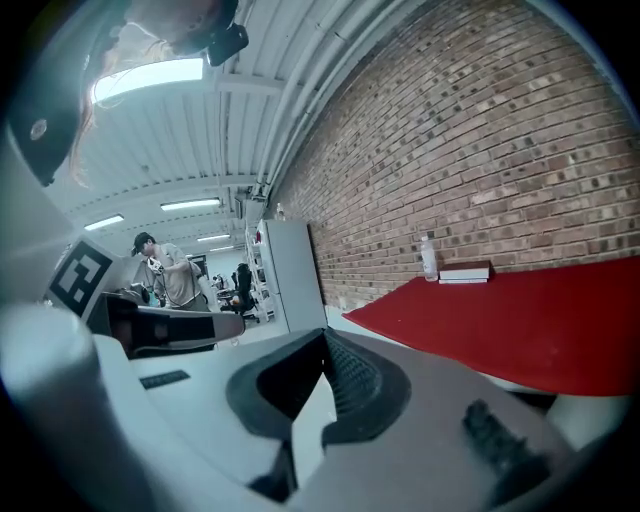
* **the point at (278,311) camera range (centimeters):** 164
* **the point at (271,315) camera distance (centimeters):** 271
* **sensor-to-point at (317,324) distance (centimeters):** 177
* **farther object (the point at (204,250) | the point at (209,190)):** point at (204,250)
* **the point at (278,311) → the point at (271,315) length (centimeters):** 129
